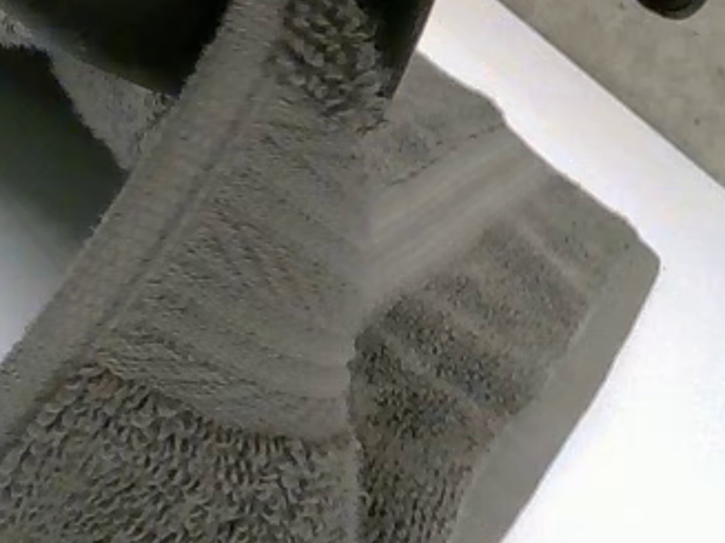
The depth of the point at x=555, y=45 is 27.1 inches.
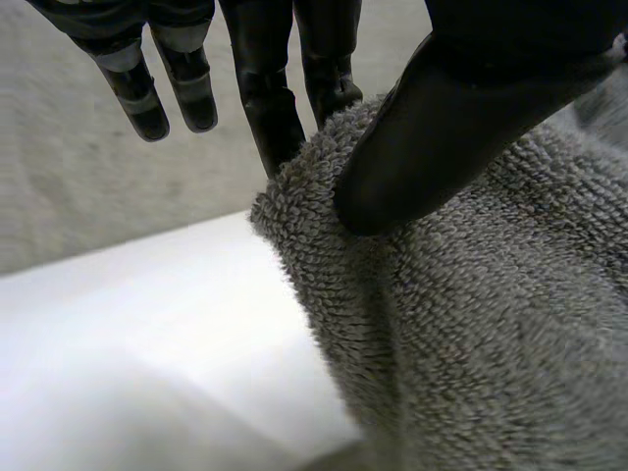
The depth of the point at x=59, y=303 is 17.2 inches.
